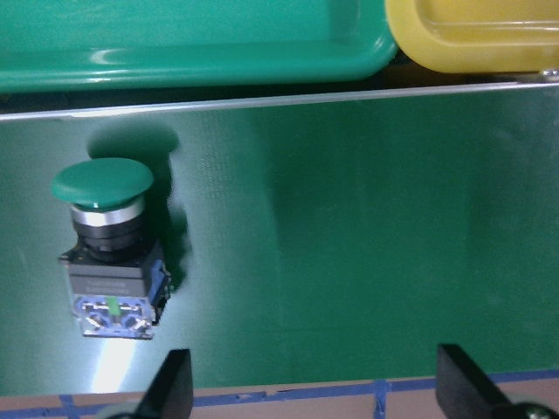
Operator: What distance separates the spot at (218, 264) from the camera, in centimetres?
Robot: ~19.6 centimeters.
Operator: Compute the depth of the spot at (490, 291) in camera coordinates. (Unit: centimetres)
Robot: ~20.0 centimeters.
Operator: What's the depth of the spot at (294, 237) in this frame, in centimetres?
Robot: ~19.2 centimeters.
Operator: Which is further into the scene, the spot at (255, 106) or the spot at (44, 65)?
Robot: The spot at (44, 65).
